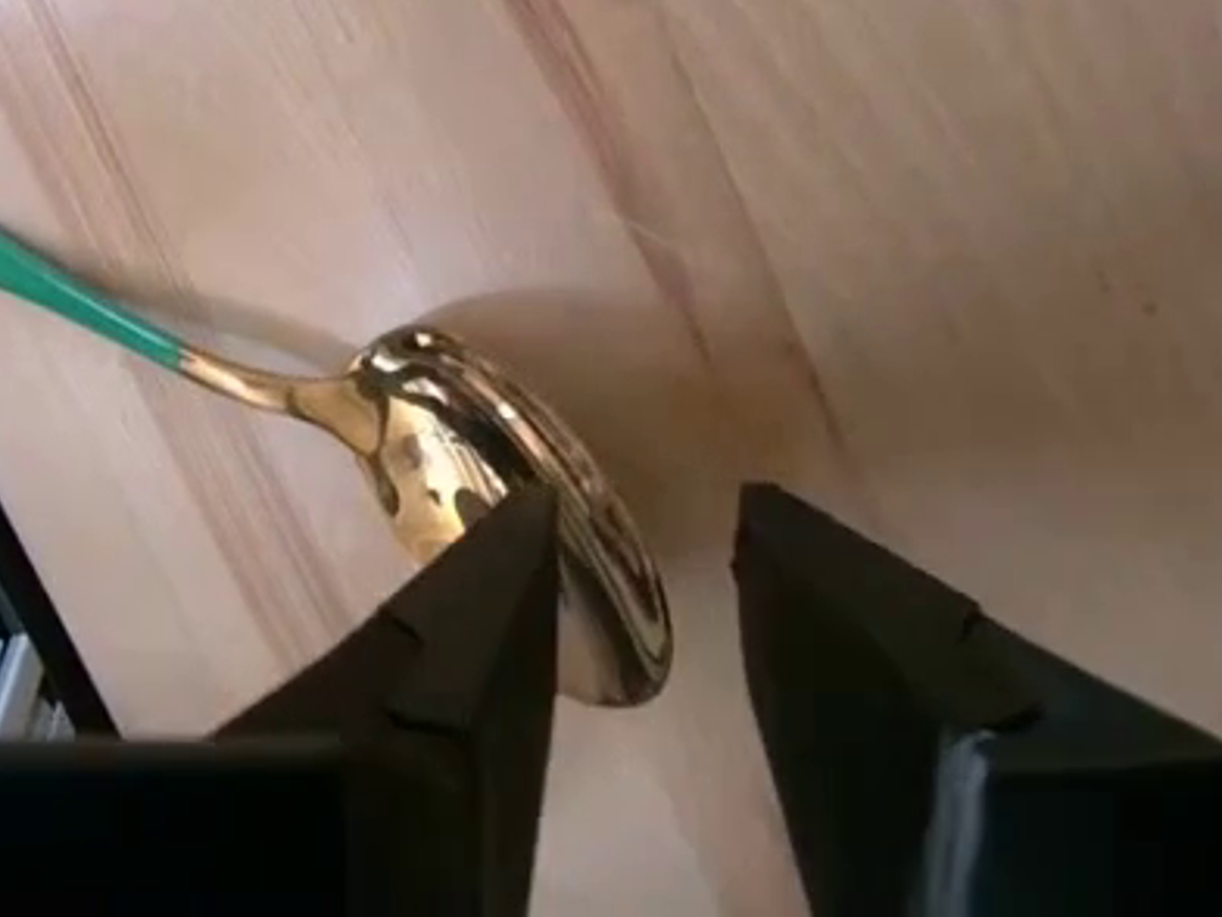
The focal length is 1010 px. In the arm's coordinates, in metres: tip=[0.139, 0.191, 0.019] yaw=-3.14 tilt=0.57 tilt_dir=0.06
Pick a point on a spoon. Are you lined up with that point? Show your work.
Spoon: pixel (475, 463)
Spot straight below the gripper: (724, 459)
Gap right in the image ≈ -0.027 m
Gap up in the image ≈ -0.001 m
Image right, in the arm's axes = (cos(yaw), sin(yaw)) = (cos(-3.14), sin(-3.14)) = (-1.000, -0.002)
Image up, in the arm's axes = (-sin(yaw), cos(yaw)) = (0.002, -1.000)
Move = gap right × image right + gap up × image up = -0.027 × (-1.000, -0.002) + (-0.001) × (0.002, -1.000) = (0.027, 0.001) m
Target = tip + move = (0.139, 0.191) + (0.027, 0.001) = (0.166, 0.192) m
Length of the move = √(0.027² + 0.001²) = 0.027 m
Lined up (within 0.02 m)? 0.027 ≥ 0.02, so no
